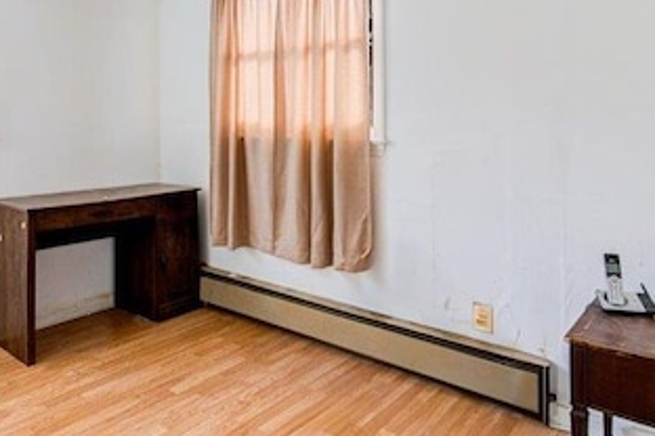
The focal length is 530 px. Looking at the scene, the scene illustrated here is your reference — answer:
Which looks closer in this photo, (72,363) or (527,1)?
(527,1)

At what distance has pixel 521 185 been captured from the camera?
2412 mm

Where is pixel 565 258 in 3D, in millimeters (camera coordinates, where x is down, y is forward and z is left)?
(144, 2352, -981)

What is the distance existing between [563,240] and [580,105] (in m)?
0.56

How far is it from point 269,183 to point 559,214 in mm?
1587

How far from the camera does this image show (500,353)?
2.54 metres

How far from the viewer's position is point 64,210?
2813mm

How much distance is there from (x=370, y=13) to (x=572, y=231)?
4.60 ft

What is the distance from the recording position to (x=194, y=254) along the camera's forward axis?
366cm

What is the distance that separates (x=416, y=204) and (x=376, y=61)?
0.76 m

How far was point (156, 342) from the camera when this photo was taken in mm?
3141

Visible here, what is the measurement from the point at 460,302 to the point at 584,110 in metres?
1.05

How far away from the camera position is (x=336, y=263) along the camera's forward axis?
3.02 m

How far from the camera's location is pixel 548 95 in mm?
2278

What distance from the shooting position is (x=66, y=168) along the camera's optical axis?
10.9ft

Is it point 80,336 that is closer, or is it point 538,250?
point 538,250

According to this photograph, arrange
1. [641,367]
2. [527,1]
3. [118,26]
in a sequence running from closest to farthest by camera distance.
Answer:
[641,367]
[527,1]
[118,26]

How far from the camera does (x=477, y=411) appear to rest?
2.54 metres

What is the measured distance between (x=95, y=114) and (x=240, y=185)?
3.69 ft

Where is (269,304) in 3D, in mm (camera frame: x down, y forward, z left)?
(494, 3329, 366)

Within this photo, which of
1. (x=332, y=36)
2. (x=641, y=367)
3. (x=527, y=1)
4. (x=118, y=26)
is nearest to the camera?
(x=641, y=367)

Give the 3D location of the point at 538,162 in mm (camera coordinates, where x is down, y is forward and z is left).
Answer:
(-262, 2353, -898)
